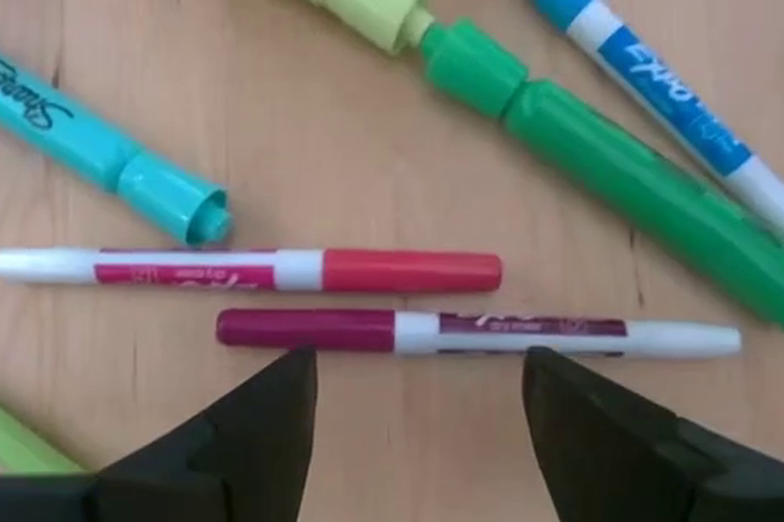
Query: To slide the teal marker at (58, 118) away from the centre of the photo, which side of it should you push on, left or right?
Result: right
Query: If the aim is to nudge the blue marker at (680, 113) so it ends up nearer the teal marker at (58, 118), should the gripper contact the blue marker at (680, 113) on its left or right side from the camera's perspective?
Result: right
Query: Pushing a blind up over this picture from the bottom, which disappears first: the dark magenta marker at (475, 334) or the teal marker at (58, 118)?
Result: the dark magenta marker
Query: Sliding the red marker at (246, 267) toward the thick green marker at (632, 180)? Push it left or right, as the camera sees it?
Result: right
Query: To start with the leftmost of the two items in the image, which should the arm pick up, the red marker at (246, 267) or the blue marker at (680, 113)?
Result: the red marker
